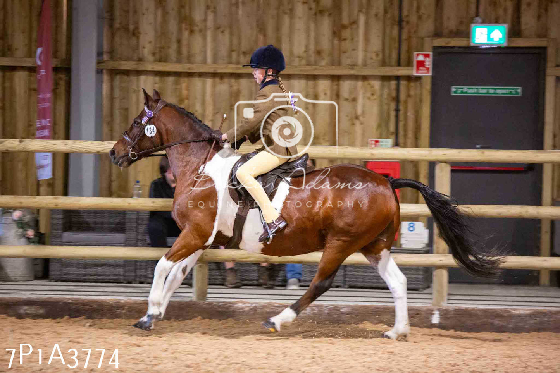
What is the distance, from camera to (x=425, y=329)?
414 inches

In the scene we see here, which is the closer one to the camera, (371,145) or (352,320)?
(352,320)

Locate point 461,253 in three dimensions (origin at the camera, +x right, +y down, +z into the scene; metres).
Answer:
(1.50, 0.55, 9.75)

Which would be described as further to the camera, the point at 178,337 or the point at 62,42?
the point at 62,42

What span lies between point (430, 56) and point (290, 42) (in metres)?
1.91

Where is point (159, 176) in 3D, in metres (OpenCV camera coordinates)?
(-1.64, -0.14, 16.03)

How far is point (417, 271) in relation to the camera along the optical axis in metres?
13.9

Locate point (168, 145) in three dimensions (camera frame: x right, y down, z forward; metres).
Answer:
(-0.93, -0.35, 9.80)

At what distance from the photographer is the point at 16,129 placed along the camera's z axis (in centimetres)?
1625

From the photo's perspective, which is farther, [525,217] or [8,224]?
[8,224]

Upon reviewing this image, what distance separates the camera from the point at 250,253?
1068cm

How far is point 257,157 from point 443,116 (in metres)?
7.13

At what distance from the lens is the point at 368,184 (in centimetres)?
940

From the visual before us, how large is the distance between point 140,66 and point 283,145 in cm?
671

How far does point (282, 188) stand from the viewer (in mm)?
9383

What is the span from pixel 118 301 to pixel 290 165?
2292 mm

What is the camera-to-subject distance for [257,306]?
423 inches

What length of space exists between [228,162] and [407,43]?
6.75 m

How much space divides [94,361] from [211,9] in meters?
8.62

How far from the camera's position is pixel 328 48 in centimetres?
1595

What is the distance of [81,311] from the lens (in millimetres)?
10711
